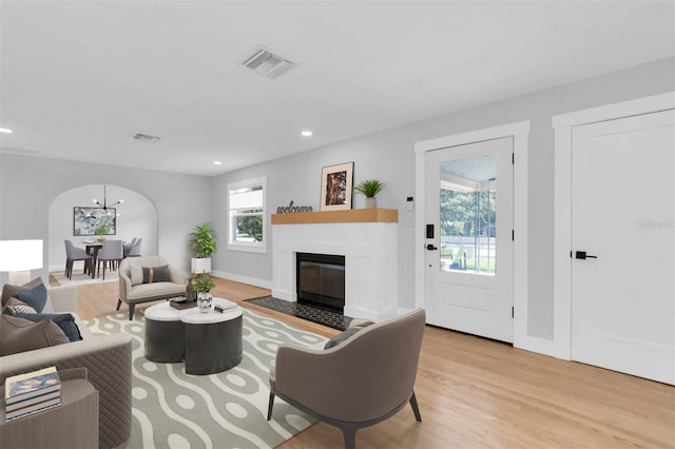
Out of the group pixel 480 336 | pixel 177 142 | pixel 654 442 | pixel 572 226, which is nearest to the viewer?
pixel 654 442

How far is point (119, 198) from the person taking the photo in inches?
403

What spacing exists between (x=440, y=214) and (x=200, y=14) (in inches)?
116

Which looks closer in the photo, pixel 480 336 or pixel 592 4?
pixel 592 4

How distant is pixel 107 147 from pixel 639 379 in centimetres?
700

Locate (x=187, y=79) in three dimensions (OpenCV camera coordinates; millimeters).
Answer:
(-1314, -1268, 2885)

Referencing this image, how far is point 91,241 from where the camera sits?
9328 millimetres

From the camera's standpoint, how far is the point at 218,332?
271 centimetres

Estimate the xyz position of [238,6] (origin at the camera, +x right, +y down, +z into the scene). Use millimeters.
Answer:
(-580, -1281, 1939)

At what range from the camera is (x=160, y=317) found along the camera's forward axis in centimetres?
294

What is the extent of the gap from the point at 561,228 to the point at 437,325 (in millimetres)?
1677

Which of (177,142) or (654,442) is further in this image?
(177,142)

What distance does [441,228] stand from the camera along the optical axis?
3811mm

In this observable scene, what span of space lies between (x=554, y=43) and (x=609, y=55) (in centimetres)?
54

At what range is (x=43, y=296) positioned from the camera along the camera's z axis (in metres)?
2.68

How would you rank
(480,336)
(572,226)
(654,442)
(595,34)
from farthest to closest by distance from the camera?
(480,336)
(572,226)
(595,34)
(654,442)

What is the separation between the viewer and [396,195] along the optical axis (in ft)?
13.9

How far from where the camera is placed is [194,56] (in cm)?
249

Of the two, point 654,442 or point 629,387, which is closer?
point 654,442

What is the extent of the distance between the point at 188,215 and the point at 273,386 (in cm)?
662

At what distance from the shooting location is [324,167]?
518 cm

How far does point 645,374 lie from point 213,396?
3.31 m

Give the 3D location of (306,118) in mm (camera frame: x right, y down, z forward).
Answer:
(-372, -1266, 3939)
